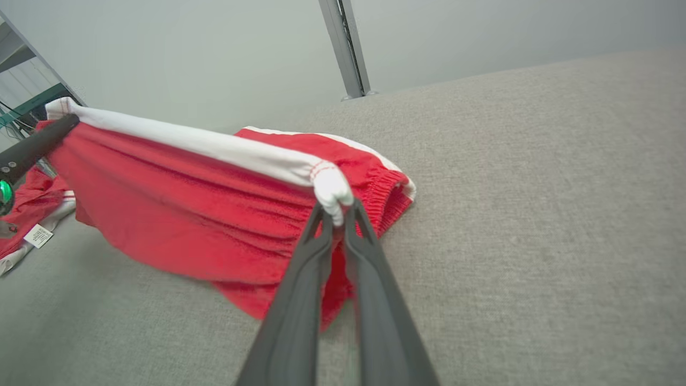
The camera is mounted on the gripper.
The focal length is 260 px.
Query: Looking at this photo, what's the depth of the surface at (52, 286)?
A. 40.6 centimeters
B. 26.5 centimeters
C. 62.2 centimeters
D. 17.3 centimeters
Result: B
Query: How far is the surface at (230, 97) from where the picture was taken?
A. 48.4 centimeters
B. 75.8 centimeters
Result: B
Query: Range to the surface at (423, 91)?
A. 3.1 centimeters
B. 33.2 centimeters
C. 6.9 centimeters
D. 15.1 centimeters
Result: B
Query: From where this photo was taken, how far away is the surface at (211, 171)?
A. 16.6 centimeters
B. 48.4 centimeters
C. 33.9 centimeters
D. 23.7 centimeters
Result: A
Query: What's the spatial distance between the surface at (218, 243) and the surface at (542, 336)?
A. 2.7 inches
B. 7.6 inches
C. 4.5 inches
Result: B
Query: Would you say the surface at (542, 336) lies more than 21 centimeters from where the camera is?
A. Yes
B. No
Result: B
